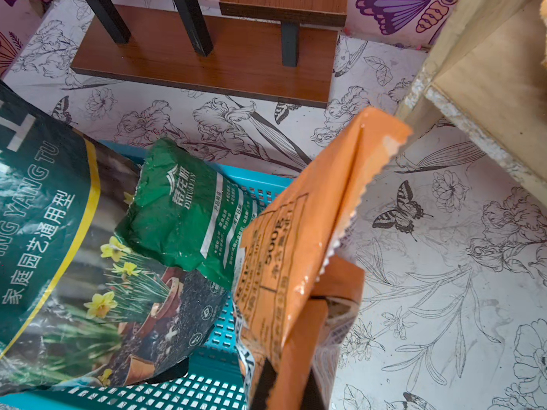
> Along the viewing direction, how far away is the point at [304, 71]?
0.449 m.
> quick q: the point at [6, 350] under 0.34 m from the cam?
Yes.
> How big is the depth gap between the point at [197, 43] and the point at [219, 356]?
0.105 m.
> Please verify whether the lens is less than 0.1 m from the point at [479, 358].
No.
